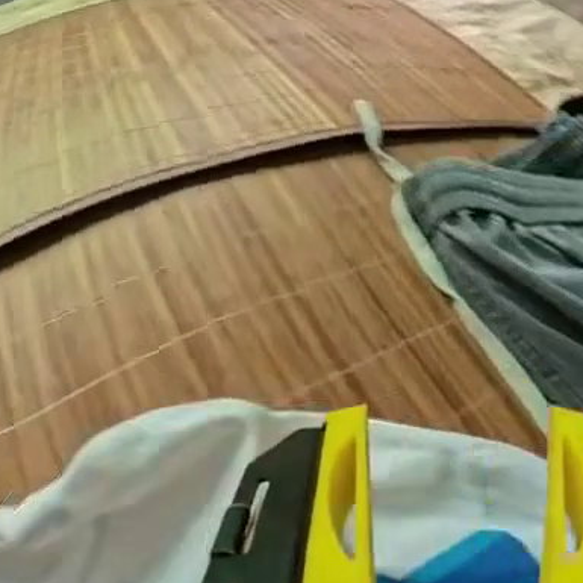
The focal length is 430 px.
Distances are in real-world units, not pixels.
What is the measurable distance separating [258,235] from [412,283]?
0.169 m

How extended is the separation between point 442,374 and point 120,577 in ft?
1.053

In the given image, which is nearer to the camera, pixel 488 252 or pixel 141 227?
pixel 488 252

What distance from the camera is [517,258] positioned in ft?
1.267

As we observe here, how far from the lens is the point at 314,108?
2.043 feet

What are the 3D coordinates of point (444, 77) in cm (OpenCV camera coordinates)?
(25.5, -42.9, 77.8)

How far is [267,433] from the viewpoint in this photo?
31.1cm

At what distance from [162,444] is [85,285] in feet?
0.645

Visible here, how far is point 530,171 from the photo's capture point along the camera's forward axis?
50.1cm

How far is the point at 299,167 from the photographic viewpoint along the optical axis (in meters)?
0.544

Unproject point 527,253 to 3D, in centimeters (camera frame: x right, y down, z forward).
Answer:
(23.1, -4.9, 39.4)

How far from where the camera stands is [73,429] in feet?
1.104

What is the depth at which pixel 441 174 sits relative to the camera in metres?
0.445

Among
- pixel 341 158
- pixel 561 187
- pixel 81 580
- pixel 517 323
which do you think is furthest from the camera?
pixel 341 158

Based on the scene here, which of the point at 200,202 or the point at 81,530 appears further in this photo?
the point at 200,202

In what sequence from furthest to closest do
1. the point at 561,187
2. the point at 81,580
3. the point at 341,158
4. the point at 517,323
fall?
the point at 341,158 → the point at 561,187 → the point at 517,323 → the point at 81,580

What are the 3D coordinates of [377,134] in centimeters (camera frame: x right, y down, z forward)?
(10.3, -21.7, 58.0)

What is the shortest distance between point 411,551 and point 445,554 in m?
0.027

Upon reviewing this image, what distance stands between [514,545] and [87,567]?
32.3cm

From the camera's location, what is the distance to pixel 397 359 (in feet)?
1.267

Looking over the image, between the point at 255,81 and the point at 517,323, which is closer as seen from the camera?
the point at 517,323

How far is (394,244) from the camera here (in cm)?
47.5

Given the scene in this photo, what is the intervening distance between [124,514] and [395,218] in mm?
401
